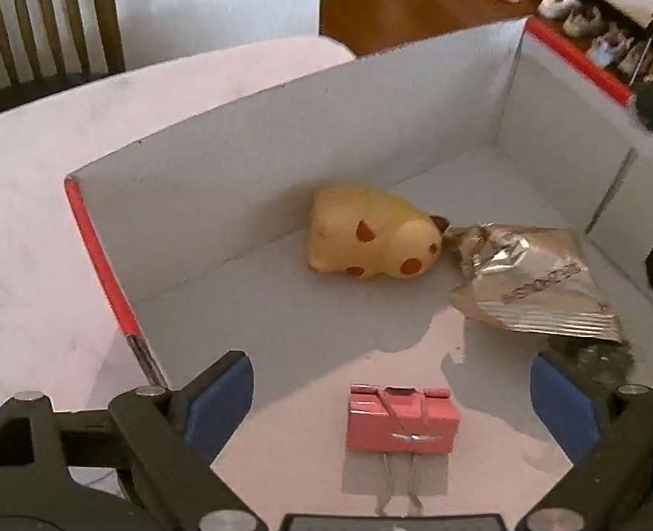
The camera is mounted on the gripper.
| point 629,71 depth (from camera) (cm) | 166.0 |
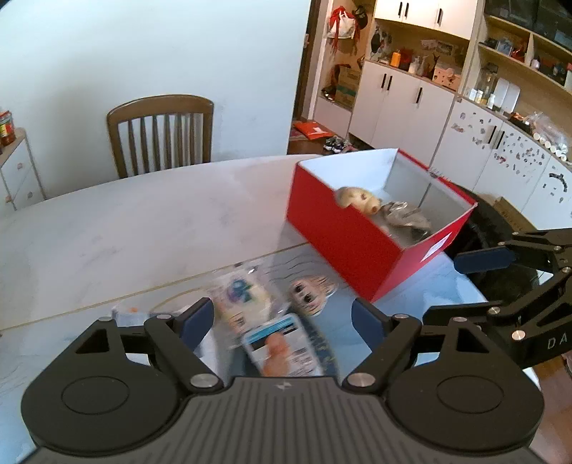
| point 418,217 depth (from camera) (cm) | 44.6 |
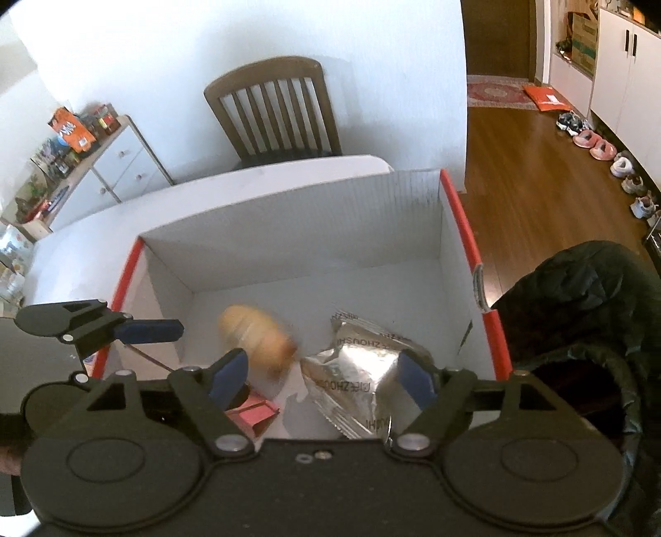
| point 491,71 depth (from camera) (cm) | 187.4 |
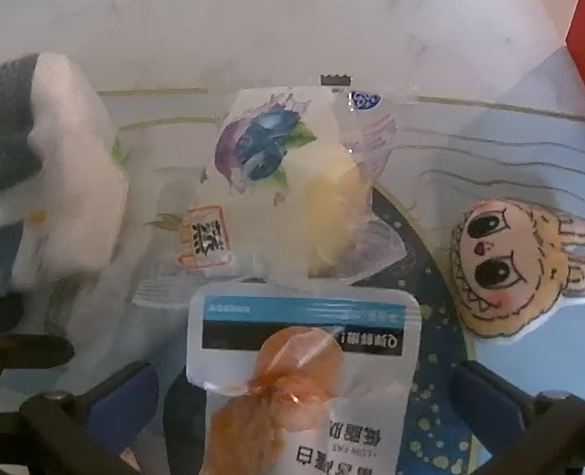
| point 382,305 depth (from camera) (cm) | 15.6 |
